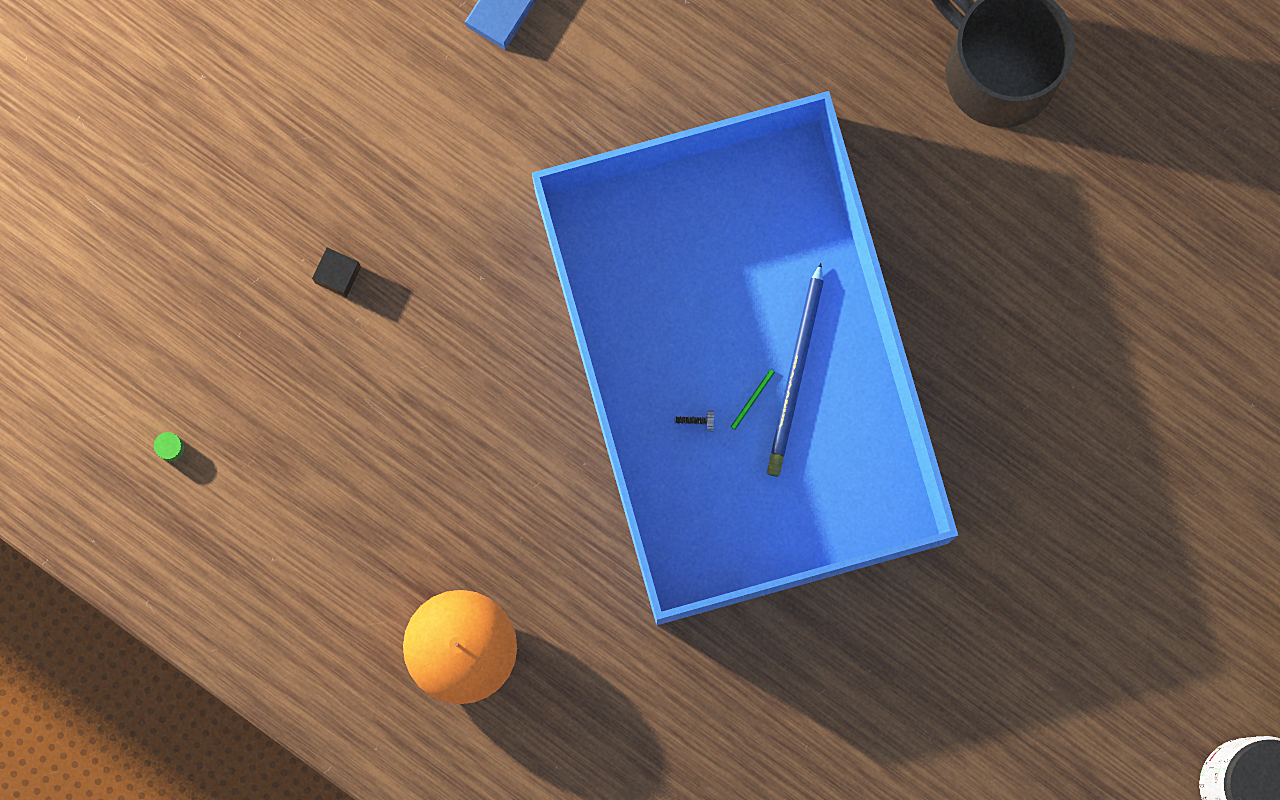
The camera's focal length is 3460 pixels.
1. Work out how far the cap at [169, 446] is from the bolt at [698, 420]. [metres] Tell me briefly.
0.35 metres or so.
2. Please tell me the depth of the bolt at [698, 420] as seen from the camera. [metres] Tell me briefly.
I'd say 2.28 metres.
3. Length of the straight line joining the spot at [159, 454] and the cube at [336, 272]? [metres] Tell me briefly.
The distance is about 0.17 metres.
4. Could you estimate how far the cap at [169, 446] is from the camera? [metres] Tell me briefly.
Maybe 2.27 metres.
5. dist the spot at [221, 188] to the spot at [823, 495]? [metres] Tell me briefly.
~0.45 metres
